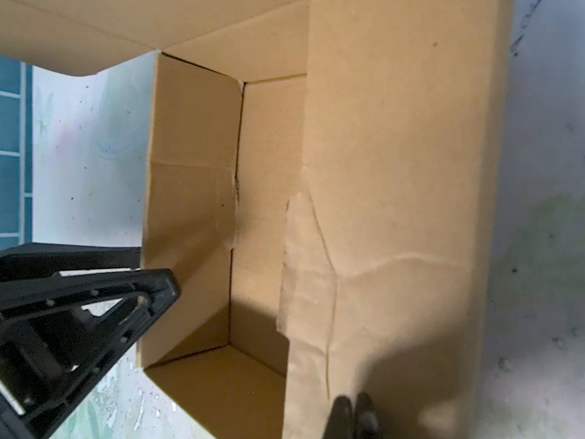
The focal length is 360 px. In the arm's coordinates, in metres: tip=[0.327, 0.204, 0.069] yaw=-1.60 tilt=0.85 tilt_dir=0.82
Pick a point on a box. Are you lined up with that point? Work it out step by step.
Box: pixel (334, 44)
Spot straight below the gripper: (444, 353)
Offset right in the picture ~ 0.000 m
Offset up in the picture ~ 0.089 m
Picture right, in the arm's axes = (cos(yaw), sin(yaw)) = (cos(-1.60), sin(-1.60)) = (-0.029, -1.000)
Picture up, in the arm's axes = (-sin(yaw), cos(yaw)) = (1.000, -0.029)
Move = offset right * picture right + offset up * picture up = 0.000 * (-0.029, -1.000) + 0.089 * (1.000, -0.029) = (0.089, -0.003) m
New position = tip + move = (0.327, 0.204) + (0.089, -0.003) = (0.416, 0.201) m
Distance to move = sqrt(0.089**2 + (-0.003)**2) = 0.089 m
Lined up (within 0.02 m)? 0.089 >= 0.02, so no
